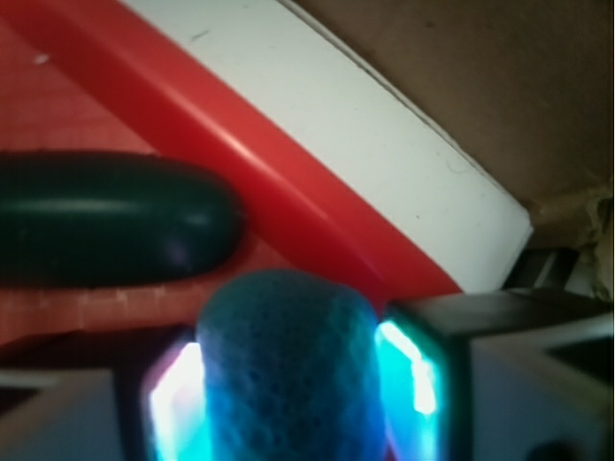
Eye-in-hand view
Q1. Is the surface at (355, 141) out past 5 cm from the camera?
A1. yep

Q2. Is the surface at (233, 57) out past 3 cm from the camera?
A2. yep

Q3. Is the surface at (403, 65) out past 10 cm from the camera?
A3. nope

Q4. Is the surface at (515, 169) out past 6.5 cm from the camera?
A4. yep

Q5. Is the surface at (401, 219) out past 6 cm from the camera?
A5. yep

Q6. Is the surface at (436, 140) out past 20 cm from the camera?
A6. nope

